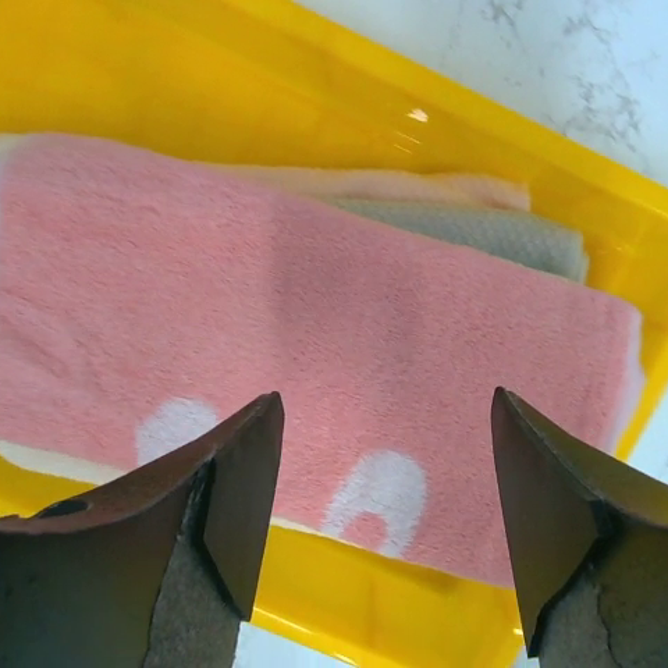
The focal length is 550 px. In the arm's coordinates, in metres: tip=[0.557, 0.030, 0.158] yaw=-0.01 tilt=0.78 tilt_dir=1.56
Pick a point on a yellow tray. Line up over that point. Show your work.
Yellow tray: pixel (263, 82)
Going straight down, the gripper lands at: (387, 369)
Offset right in the picture: about -0.058 m
Offset up in the picture: about 0.129 m
Picture right, in the arm's axes = (cos(yaw), sin(yaw)) = (cos(-0.01), sin(-0.01)) = (1.000, -0.010)
Picture up, in the arm's axes = (-sin(yaw), cos(yaw)) = (0.010, 1.000)
Move = offset right * picture right + offset up * picture up = -0.058 * (1.000, -0.010) + 0.129 * (0.010, 1.000) = (-0.057, 0.130) m
Target = tip + move = (0.557, 0.030) + (-0.057, 0.130) = (0.500, 0.160) m
Distance to move = sqrt((-0.057)^2 + 0.130^2) = 0.142 m
Lined up before moving (within 0.02 m)? 0.142 >= 0.02, so no
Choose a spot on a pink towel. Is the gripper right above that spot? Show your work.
Pink towel: pixel (162, 291)
Going straight down, the gripper lands at: (387, 369)
Offset right in the picture: about -0.087 m
Offset up in the picture: about 0.031 m
Picture right, in the arm's axes = (cos(yaw), sin(yaw)) = (cos(-0.01), sin(-0.01)) = (1.000, -0.010)
Picture up, in the arm's axes = (-sin(yaw), cos(yaw)) = (0.010, 1.000)
Move = offset right * picture right + offset up * picture up = -0.087 * (1.000, -0.010) + 0.031 * (0.010, 1.000) = (-0.087, 0.032) m
Target = tip + move = (0.557, 0.030) + (-0.087, 0.032) = (0.470, 0.062) m
Distance to move = sqrt((-0.087)^2 + 0.032^2) = 0.093 m
Lined up (within 0.02 m)? 0.093 >= 0.02, so no
